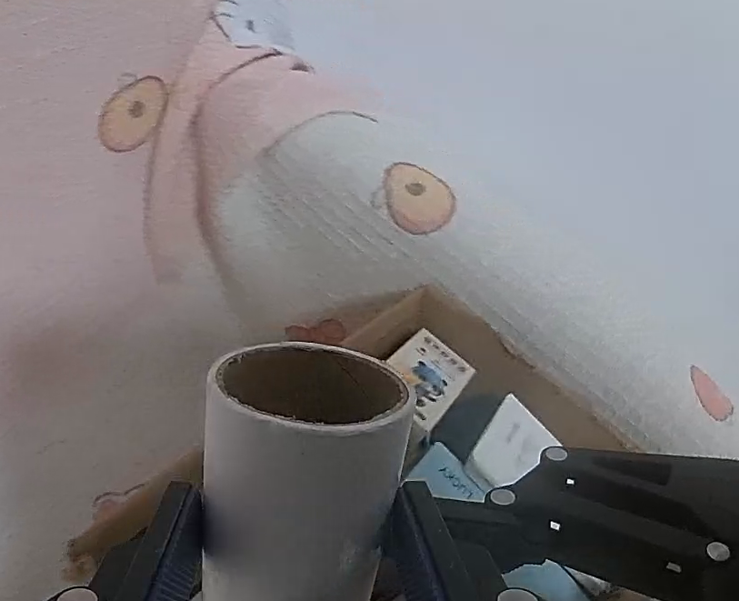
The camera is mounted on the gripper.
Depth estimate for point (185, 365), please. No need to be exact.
About 47 cm.
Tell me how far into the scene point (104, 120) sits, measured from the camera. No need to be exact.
About 41 cm.
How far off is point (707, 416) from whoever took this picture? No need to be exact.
About 35 cm.
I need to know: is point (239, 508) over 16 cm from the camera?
No.
